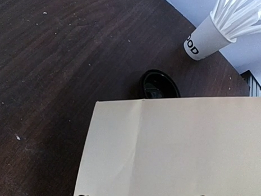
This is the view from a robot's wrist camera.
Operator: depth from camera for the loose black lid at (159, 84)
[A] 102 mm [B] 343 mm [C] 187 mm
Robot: [B] 343 mm
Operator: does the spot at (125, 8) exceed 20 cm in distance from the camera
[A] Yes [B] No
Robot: [A] Yes
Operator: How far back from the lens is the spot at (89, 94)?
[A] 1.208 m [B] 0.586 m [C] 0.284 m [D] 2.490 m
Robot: [C] 0.284 m
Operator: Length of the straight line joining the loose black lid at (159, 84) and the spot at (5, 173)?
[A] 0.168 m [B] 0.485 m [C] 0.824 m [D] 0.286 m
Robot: [D] 0.286 m
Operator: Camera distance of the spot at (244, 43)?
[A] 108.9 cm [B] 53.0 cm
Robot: [B] 53.0 cm
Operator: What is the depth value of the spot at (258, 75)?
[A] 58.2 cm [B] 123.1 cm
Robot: [A] 58.2 cm
